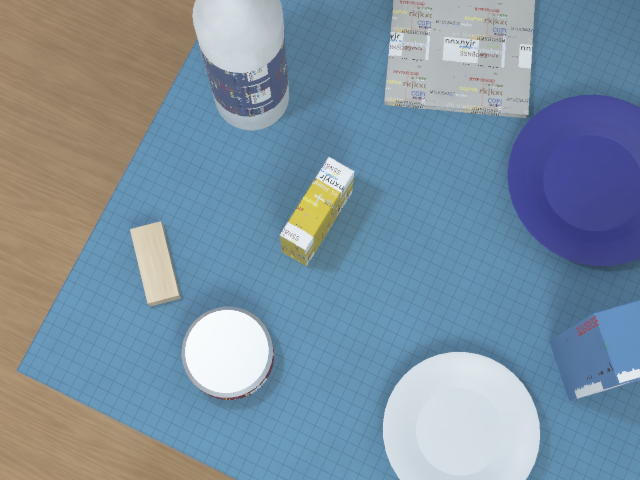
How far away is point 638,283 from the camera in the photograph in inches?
39.82

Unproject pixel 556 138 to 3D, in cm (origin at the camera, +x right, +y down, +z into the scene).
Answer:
(23.6, -10.1, 103.8)

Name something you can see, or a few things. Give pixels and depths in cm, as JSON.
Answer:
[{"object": "plate", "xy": [461, 421], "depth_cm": 97.7}]

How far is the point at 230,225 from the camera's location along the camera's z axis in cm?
102.5

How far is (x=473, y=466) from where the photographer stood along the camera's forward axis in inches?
38.09

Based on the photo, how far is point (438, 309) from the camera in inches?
39.59

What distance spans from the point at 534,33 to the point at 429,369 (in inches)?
14.48

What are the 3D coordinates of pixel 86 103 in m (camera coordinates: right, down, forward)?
(-0.402, -0.235, 1.787)

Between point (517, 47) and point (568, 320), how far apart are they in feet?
0.924

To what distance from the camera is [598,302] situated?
39.65 inches

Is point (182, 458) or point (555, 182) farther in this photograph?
point (182, 458)

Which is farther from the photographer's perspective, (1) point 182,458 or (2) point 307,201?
(1) point 182,458

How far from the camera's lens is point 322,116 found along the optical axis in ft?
3.449

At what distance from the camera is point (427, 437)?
3.194 ft

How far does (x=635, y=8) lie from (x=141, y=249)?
564 mm

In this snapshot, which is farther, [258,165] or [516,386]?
[258,165]

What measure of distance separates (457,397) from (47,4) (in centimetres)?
118.6

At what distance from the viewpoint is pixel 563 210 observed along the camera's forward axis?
102.4 centimetres
